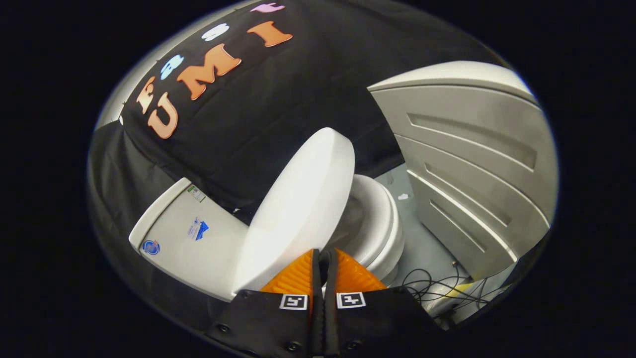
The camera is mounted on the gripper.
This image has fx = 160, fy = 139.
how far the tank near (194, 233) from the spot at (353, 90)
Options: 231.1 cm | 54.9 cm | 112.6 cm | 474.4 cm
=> 112.6 cm
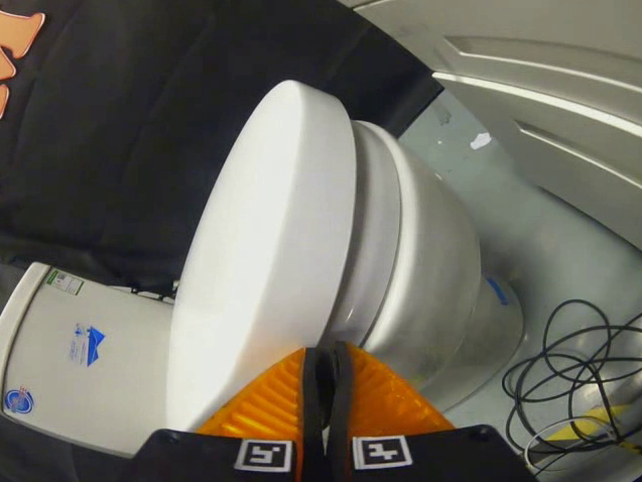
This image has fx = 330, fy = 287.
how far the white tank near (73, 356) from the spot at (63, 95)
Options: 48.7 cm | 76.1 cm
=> 76.1 cm
